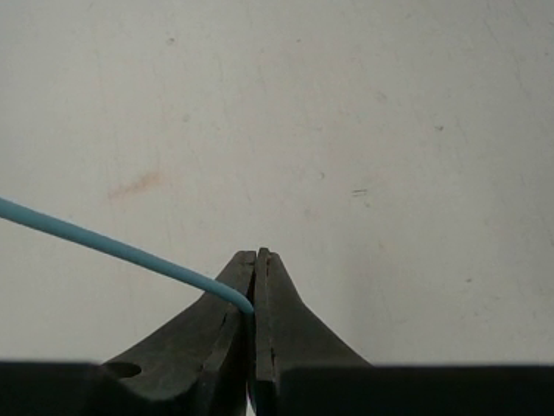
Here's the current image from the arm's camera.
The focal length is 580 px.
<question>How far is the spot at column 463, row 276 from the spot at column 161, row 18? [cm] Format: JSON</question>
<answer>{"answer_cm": 21.9}</answer>
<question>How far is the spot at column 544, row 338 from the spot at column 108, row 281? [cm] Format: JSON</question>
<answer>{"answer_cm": 18.3}</answer>
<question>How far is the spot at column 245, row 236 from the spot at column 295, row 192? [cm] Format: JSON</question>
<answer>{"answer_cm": 3.0}</answer>
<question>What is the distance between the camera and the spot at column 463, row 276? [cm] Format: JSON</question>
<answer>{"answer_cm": 22.2}</answer>
